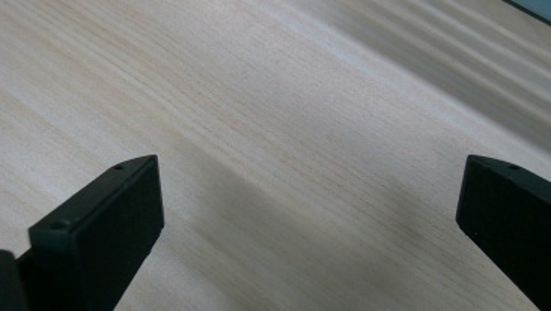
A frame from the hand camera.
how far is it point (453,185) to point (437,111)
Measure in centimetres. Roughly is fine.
Around 3 cm.
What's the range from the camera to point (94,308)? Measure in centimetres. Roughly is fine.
Around 6 cm.
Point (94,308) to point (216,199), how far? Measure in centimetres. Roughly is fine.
Around 6 cm.
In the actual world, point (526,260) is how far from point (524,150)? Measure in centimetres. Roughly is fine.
Around 6 cm.
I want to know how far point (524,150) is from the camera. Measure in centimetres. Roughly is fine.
Around 12 cm.
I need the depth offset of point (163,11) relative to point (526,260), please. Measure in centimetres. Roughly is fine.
Around 6 cm.
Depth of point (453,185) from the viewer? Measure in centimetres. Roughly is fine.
Around 11 cm.
